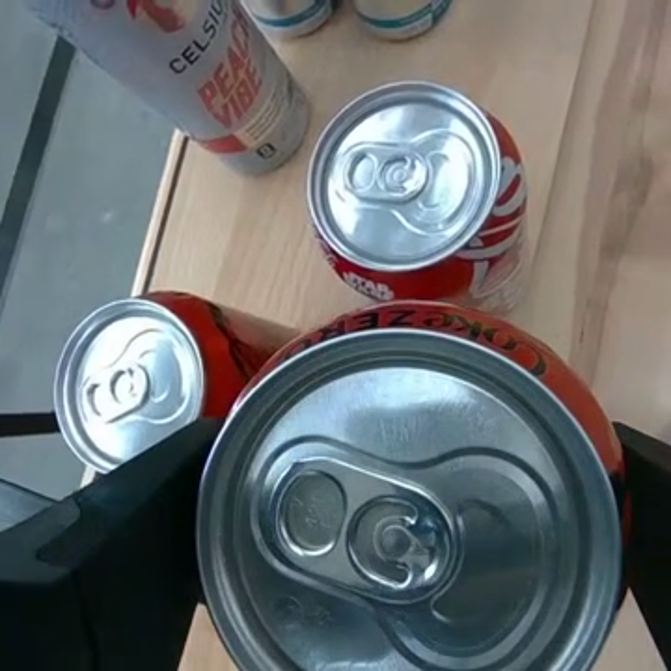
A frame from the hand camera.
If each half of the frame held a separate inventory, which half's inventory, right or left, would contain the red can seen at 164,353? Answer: left
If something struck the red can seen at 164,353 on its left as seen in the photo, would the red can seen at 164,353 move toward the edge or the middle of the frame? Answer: the middle
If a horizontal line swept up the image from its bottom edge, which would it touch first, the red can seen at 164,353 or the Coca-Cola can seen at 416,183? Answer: the red can
